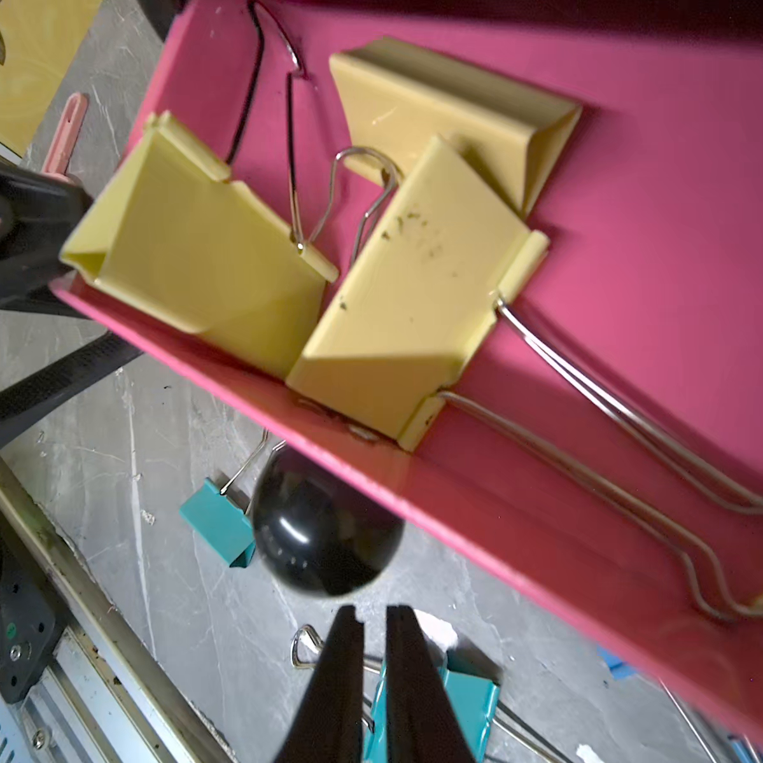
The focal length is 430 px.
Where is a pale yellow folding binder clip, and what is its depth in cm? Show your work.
Position in the image: (181, 244)
Edge pixels: (166, 322), (254, 193)
Size in the image = sqrt((254 - 166)**2 + (322 - 193)**2) = 156 px
True size ~ 3.4 cm
Distance = focal length * true size / size in the image = 430 * 3.4 / 156 = 9.4 cm
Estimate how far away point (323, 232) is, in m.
0.12
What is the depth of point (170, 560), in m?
0.28
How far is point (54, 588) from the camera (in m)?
0.31
